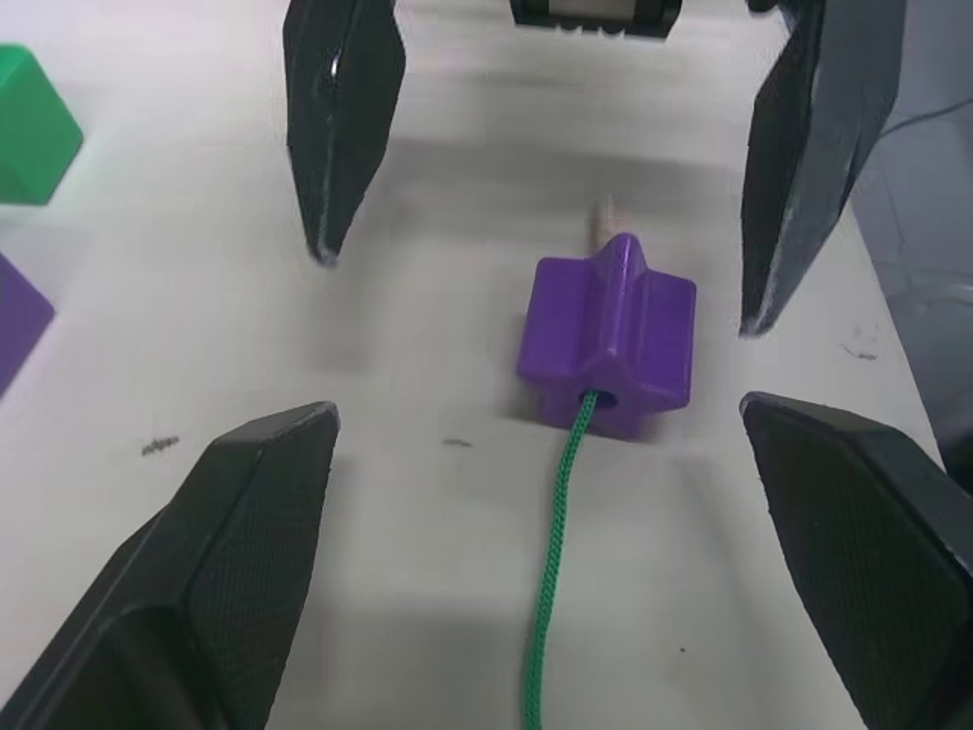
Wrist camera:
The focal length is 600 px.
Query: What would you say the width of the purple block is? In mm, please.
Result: 32 millimetres
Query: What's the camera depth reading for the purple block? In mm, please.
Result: 105 millimetres
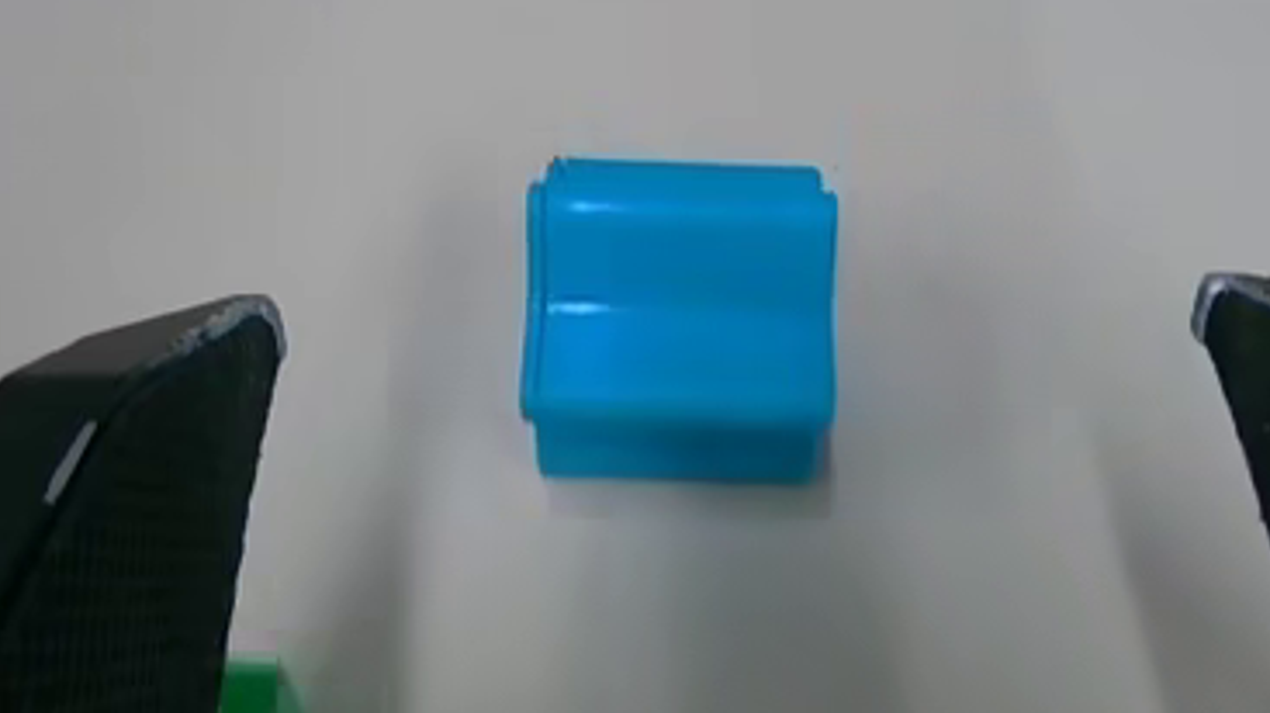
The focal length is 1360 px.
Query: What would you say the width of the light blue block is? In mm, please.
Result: 29 millimetres
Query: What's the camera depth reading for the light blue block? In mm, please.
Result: 125 millimetres
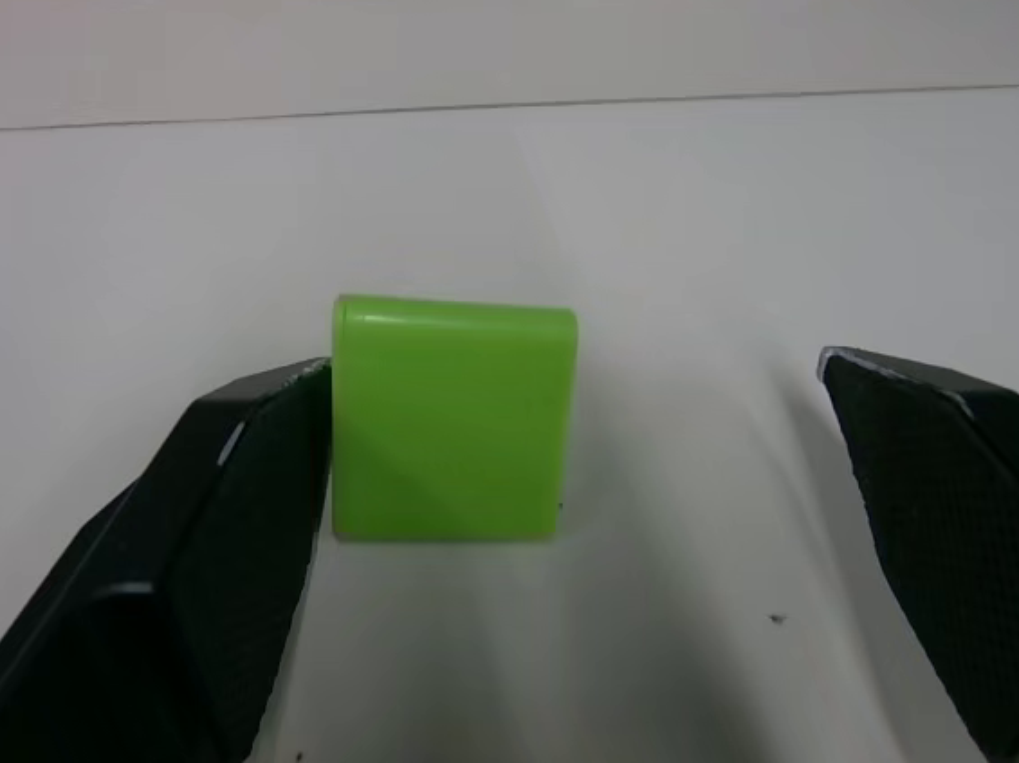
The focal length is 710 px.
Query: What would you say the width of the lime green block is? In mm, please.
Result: 30 millimetres
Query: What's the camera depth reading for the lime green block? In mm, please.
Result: 90 millimetres
